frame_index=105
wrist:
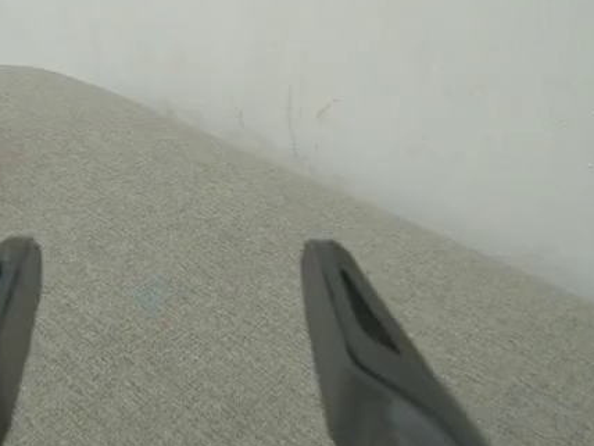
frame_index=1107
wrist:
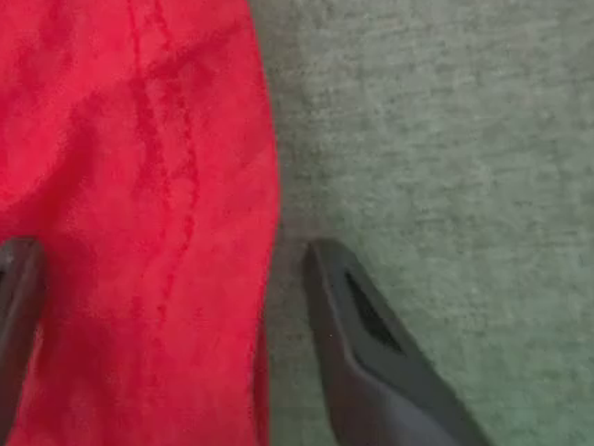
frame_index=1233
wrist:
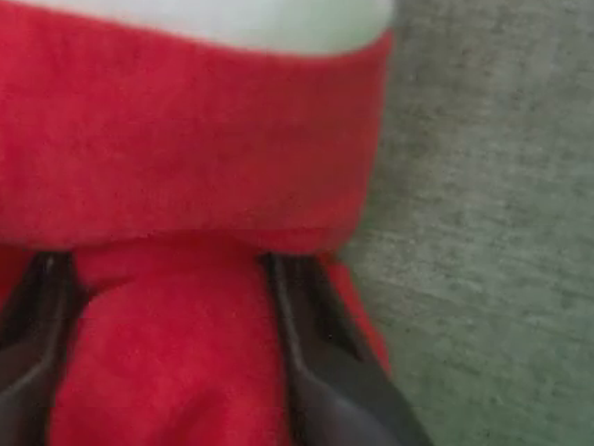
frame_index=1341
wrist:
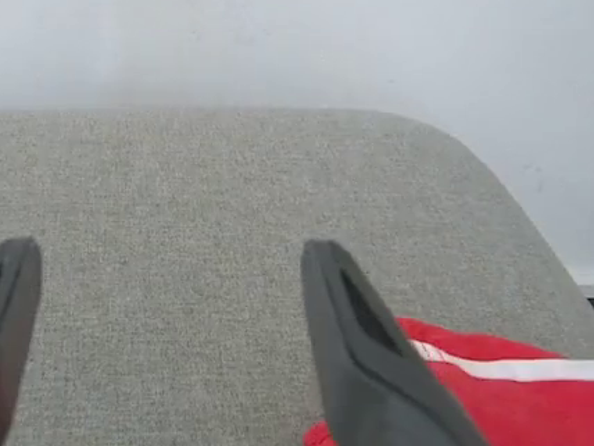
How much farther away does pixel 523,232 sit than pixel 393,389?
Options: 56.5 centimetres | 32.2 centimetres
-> 32.2 centimetres
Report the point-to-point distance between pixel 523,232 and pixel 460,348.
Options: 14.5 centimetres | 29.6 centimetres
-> 14.5 centimetres
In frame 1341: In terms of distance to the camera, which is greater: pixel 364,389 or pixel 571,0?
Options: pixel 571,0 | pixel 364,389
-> pixel 571,0
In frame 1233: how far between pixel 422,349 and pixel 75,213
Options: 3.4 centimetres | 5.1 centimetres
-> 5.1 centimetres
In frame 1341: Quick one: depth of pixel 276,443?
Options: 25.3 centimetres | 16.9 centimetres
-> 25.3 centimetres
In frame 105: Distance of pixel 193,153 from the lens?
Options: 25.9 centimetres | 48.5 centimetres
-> 48.5 centimetres
